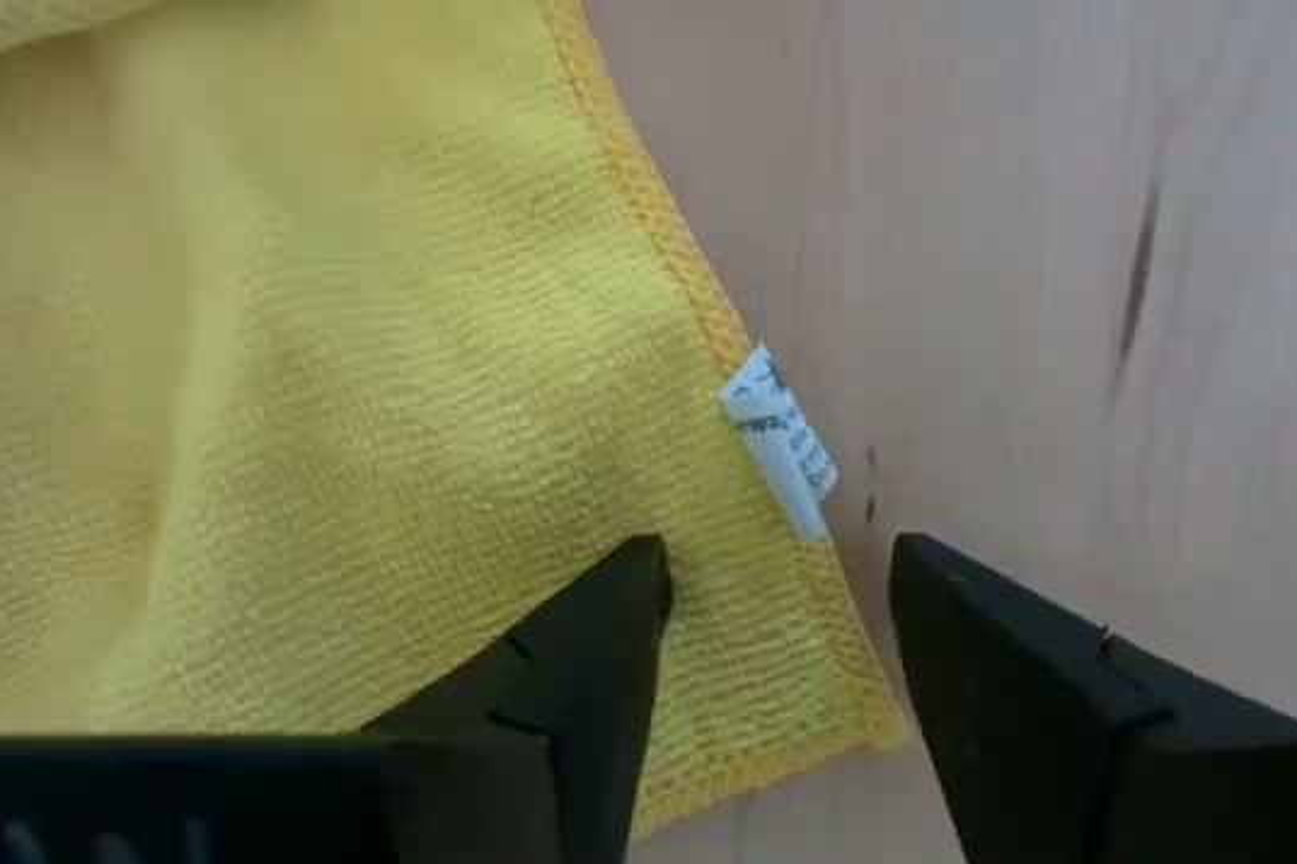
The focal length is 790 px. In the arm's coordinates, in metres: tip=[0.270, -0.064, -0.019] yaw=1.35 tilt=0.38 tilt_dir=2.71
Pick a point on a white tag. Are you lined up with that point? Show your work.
White tag: pixel (780, 446)
Going straight down, the gripper lands at: (768, 580)
Offset right in the picture ≈ 0.000 m
Offset up in the picture ≈ 0.018 m
Picture right, in the arm's axes = (cos(yaw), sin(yaw)) = (cos(1.35), sin(1.35)) = (0.219, 0.976)
Picture up, in the arm's axes = (-sin(yaw), cos(yaw)) = (-0.976, 0.219)
Move = offset right · picture right + offset up · picture up = 0.000 · (0.219, 0.976) + 0.018 · (-0.976, 0.219) = (-0.018, 0.004) m
Target = tip + move = (0.270, -0.064) + (-0.018, 0.004) = (0.252, -0.060) m
Distance to move = √((-0.018)² + 0.004²) = 0.018 m
Lined up (within 0.02 m)? 0.018 < 0.02, so yes
